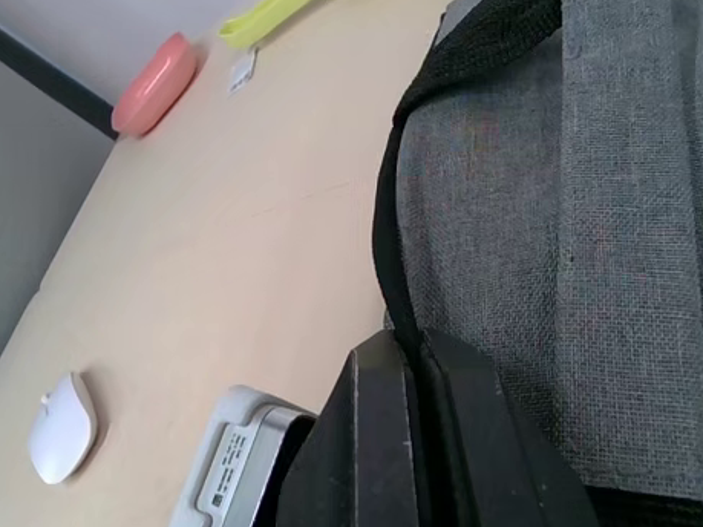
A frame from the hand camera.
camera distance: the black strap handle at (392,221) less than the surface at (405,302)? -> No.
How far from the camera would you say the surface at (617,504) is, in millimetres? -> Somewhere near 76 mm.
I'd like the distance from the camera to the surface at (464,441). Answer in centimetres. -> Approximately 6.4 cm.
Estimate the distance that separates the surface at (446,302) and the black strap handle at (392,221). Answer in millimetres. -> My estimate is 21 mm.
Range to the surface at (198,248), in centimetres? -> Looks like 45.4 cm.
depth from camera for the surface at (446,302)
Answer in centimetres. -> The surface at (446,302) sits about 11.1 cm away.
